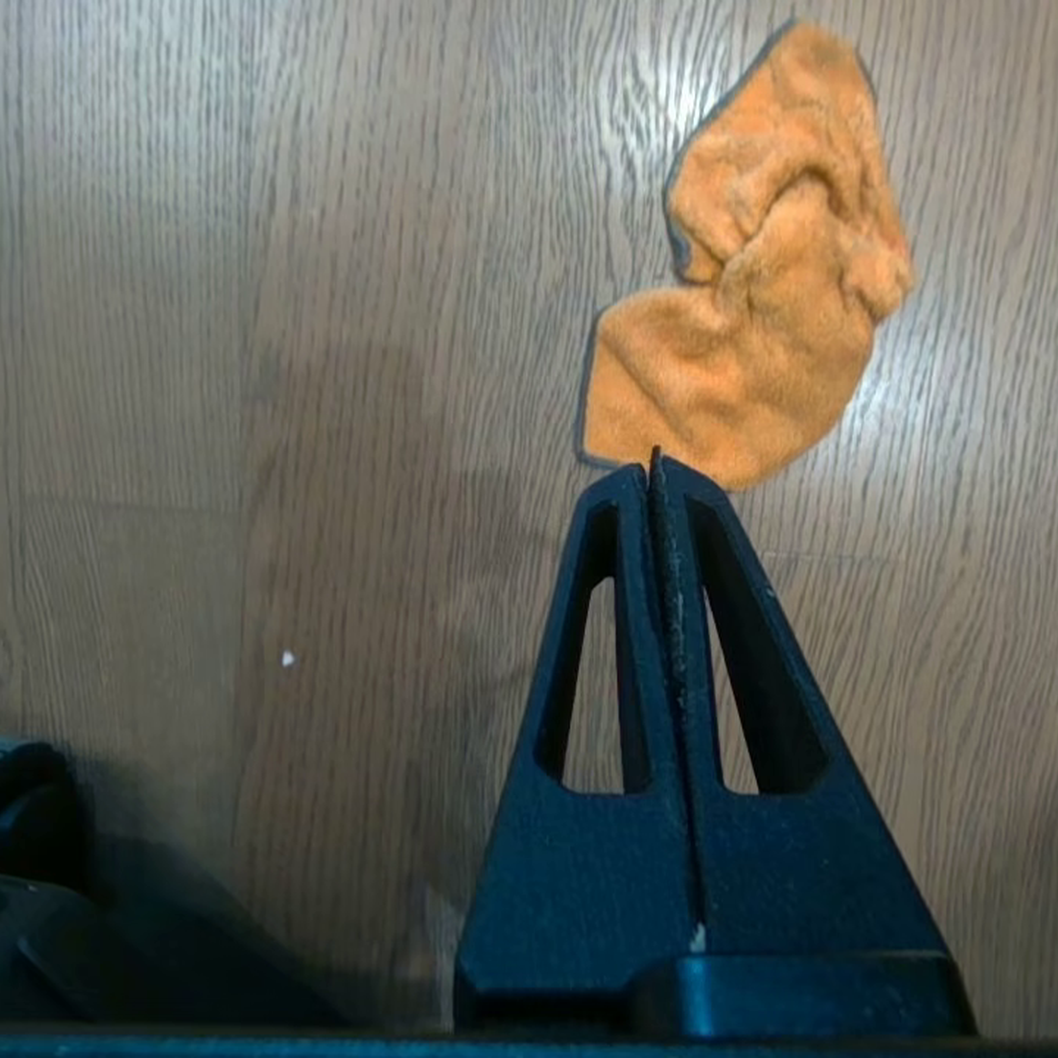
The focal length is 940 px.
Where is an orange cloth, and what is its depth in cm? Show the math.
Pixel: (729, 354)
Opposite edges: (672, 227), (873, 328)
Size in pixels = √((873 - 672)² + (328 - 227)²) = 225 px
Physical size ≈ 11.8 cm
Distance = focal length · physical size / size in pixels = 940 · 11.8 / 225 = 49.3 cm
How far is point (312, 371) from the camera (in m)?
0.523
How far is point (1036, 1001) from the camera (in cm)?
55.8
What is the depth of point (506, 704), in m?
0.548
